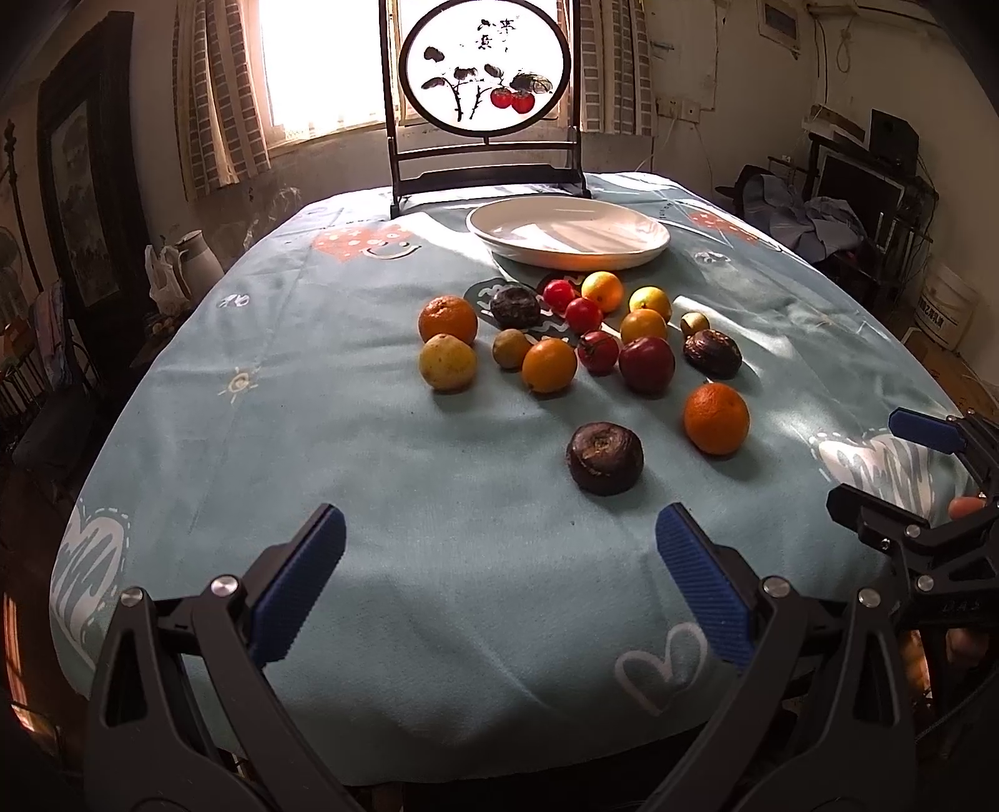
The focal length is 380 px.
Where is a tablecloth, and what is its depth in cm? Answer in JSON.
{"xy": [313, 438], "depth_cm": 23.1}
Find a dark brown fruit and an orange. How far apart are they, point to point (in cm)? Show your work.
Dark brown fruit: at (603, 458), depth ~ 19.1 cm
Orange: at (716, 418), depth ~ 19.6 cm
Gap across the image ~ 7.4 cm
Depth gap = 19.6 - 19.1 = 0.5 cm
Distance = sqrt(gap across the image**2 + depth gap**2) = sqrt(7.4**2 + 0.5**2) = 7.4 cm
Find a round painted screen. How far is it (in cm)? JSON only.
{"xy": [485, 66], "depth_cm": 48.8}
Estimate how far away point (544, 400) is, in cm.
25.2
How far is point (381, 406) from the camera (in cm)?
25.2
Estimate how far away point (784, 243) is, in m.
0.876
